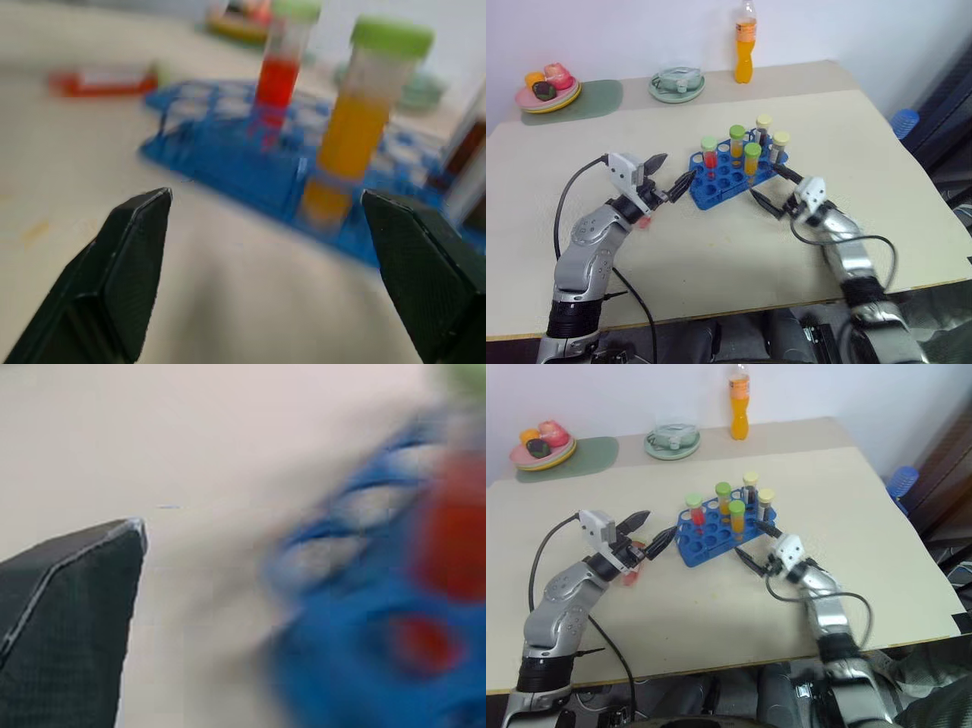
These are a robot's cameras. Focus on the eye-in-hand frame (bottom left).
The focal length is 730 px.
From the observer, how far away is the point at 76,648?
0.080 meters

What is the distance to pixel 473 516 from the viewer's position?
18.4 cm

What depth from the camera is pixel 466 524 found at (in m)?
0.185

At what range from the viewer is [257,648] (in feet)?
0.796

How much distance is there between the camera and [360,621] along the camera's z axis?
19.6 centimetres

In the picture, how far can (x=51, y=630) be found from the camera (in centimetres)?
7.5

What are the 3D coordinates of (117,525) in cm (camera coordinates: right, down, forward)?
(-1.6, -0.3, 9.5)

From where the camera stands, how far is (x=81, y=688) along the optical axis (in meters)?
0.082

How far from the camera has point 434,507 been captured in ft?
0.622

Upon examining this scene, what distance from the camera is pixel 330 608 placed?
0.198m
